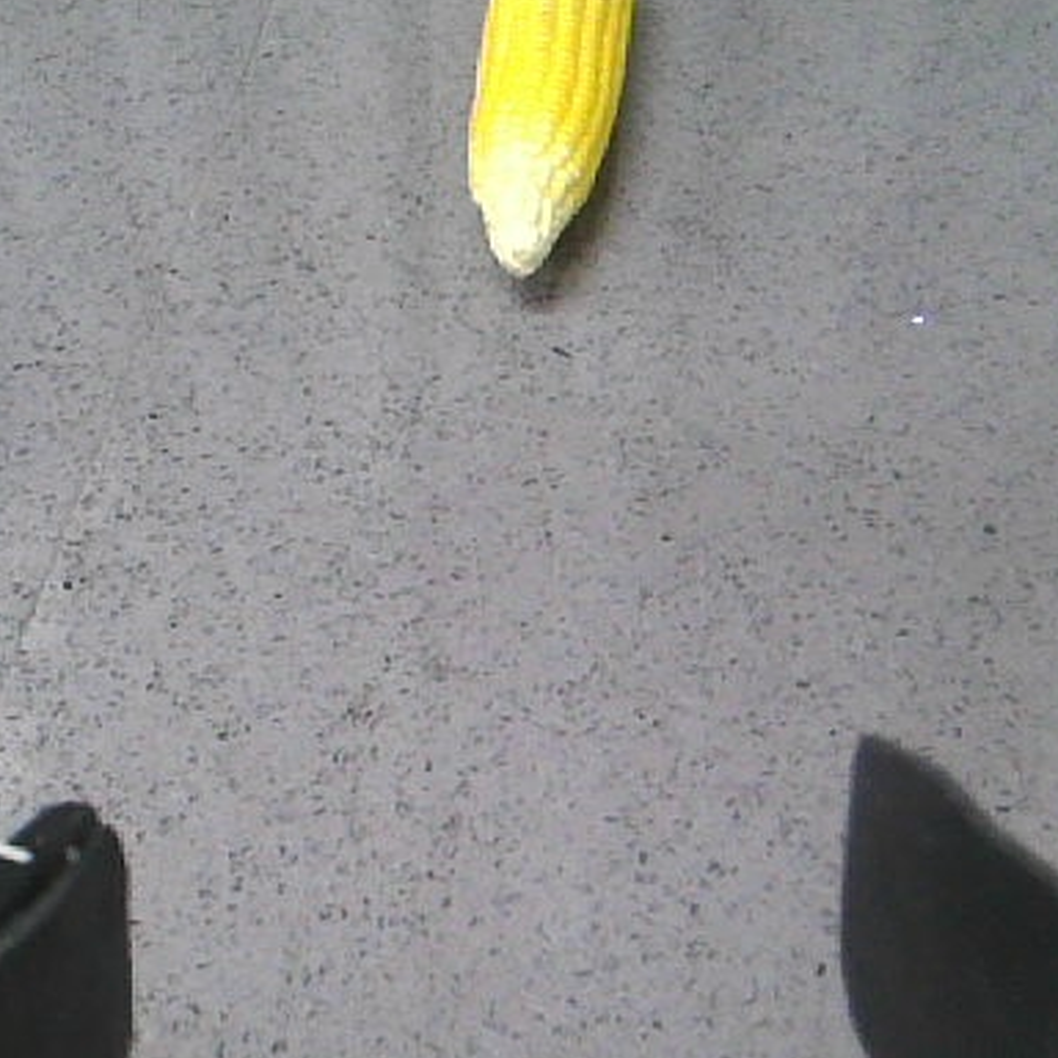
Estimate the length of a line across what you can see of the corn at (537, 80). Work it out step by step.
Real size ≈ 4.4 cm
Opposite edges: (480, 72), (619, 93)
Size in pixels = sqrt((619 - 480)^2 + (93 - 72)^2) = 141 px
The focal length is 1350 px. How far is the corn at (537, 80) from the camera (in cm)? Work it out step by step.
Distance = focal length * real size / size in pixels = 1350 * 4.4 / 141 = 42.1 cm
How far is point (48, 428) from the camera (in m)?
0.372
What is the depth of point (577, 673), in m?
0.321
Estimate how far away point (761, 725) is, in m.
0.312
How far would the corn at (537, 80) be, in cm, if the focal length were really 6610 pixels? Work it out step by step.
Distance = focal length * real size / size in pixels = 6610 * 4.4 / 141 = 206.3 cm
